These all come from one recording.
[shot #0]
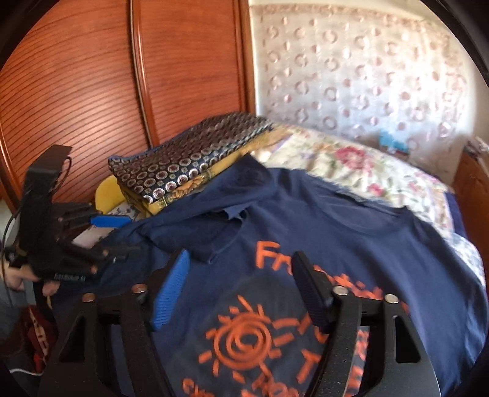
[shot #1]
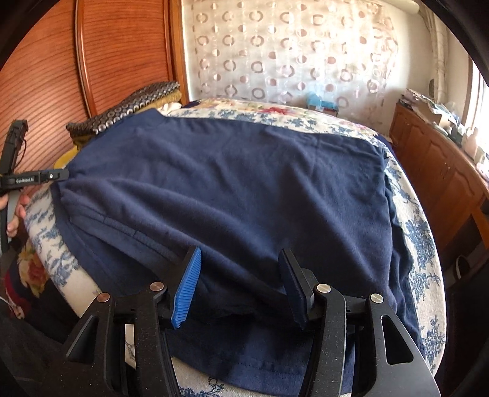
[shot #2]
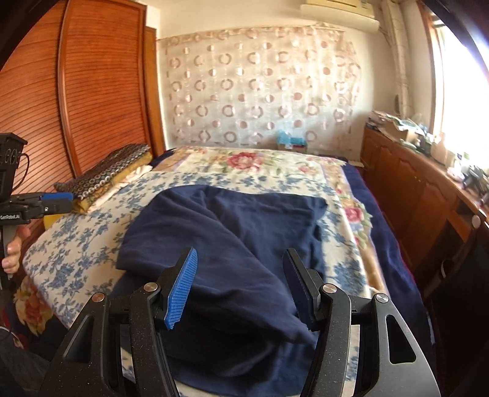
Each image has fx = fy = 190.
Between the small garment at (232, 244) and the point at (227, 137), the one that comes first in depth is the small garment at (232, 244).
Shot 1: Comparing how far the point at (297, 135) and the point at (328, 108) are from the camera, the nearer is the point at (297, 135).
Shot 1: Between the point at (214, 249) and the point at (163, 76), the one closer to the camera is the point at (214, 249).
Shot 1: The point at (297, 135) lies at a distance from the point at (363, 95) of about 1.91 m.
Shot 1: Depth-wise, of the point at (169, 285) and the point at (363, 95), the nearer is the point at (169, 285).
